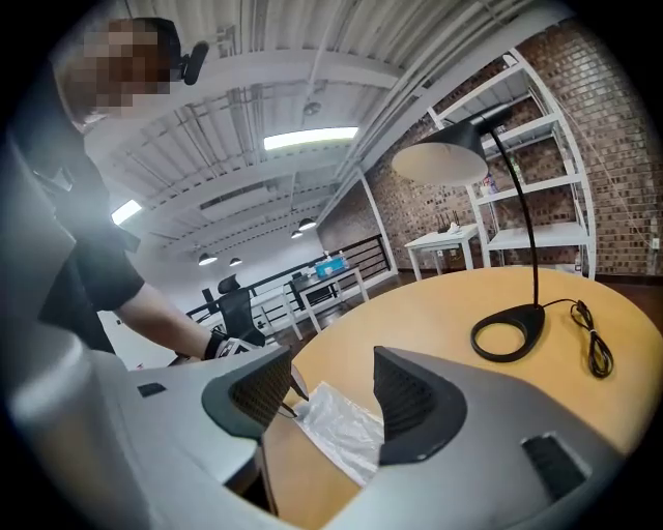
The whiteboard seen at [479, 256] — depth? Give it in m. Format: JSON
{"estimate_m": null}
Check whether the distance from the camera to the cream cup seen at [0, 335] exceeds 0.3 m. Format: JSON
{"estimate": null}
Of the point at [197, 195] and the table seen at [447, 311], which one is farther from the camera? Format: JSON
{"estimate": "point at [197, 195]"}
